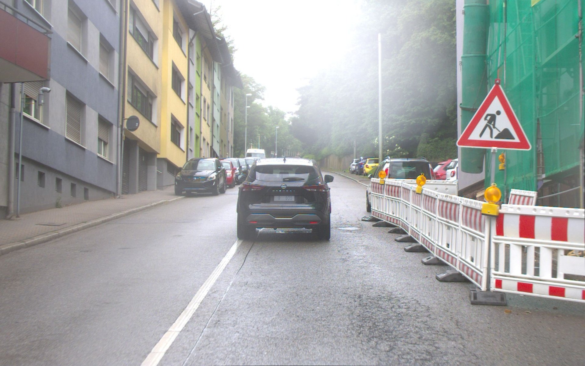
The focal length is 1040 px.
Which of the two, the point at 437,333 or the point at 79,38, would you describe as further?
the point at 79,38

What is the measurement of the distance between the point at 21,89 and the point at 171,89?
28.5 metres

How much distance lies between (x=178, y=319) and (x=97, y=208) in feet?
66.4

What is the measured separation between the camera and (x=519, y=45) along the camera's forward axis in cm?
2093

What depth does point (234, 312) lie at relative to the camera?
1102cm

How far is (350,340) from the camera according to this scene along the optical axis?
30.5 feet

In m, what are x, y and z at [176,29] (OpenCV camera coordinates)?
(-5.79, -7.55, 53.12)

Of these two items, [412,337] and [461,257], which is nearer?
[412,337]

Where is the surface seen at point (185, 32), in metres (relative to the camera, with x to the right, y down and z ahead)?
(-5.86, -8.13, 58.17)

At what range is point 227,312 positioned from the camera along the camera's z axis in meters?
11.1

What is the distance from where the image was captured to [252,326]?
10.00m

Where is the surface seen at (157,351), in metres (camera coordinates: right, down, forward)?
(-1.12, 1.43, 8.73)

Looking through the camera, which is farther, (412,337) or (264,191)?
(264,191)

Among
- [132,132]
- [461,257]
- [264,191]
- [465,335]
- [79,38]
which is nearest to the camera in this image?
[465,335]

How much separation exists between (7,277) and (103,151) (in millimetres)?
20734

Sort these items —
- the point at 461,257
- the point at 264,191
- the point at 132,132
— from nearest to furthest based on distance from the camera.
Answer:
the point at 461,257 < the point at 264,191 < the point at 132,132

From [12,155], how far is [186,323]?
1491cm

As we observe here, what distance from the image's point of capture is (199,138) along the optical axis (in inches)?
2573

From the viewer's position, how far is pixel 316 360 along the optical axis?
27.2ft

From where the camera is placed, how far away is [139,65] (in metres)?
41.9

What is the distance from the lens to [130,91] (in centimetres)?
3968

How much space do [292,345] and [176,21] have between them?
45499 millimetres

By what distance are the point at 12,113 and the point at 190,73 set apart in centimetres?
3563
